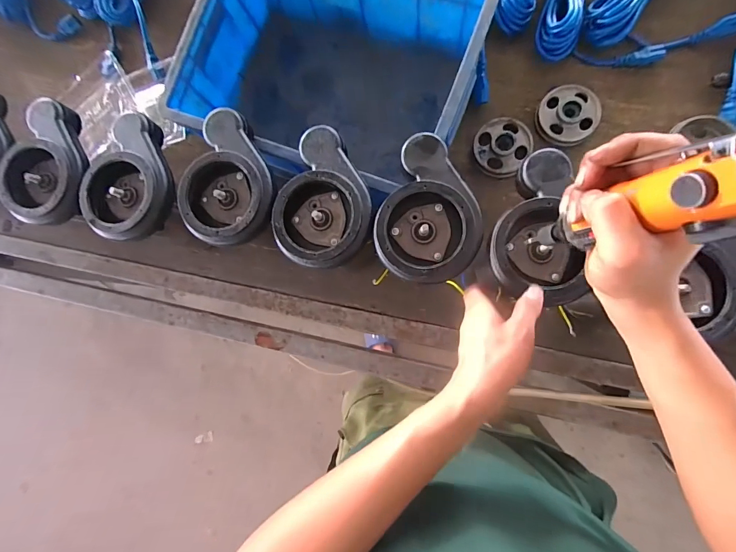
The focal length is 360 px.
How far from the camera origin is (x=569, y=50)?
22.12 inches

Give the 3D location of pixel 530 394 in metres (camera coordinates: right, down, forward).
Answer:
(0.256, 0.187, 0.564)

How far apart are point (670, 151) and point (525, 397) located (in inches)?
17.55

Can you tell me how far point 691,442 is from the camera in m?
0.263

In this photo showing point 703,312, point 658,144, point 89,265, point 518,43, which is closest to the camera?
point 658,144

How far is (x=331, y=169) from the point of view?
1.400 feet

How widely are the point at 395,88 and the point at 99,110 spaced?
561mm

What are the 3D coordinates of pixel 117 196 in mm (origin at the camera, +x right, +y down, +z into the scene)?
(-334, -106, 477)

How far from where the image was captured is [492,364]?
31.0 centimetres

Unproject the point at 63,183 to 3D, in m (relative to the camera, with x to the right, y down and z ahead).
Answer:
(-0.419, -0.127, 0.494)

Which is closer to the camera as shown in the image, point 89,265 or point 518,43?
point 518,43

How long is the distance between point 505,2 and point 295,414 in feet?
4.616

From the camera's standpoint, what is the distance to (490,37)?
59.7 cm

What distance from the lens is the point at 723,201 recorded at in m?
0.176

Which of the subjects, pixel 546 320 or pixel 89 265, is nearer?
pixel 546 320

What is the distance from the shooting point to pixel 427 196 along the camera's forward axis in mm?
426

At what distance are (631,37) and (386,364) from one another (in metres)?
0.647

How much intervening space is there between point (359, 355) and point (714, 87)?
675 millimetres

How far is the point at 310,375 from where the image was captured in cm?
143.9

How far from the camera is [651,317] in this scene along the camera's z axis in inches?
9.91

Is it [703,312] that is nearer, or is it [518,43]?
[703,312]

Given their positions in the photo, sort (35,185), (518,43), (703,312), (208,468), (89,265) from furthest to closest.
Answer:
(208,468) → (89,265) → (518,43) → (35,185) → (703,312)

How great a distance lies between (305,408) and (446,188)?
126.6 cm
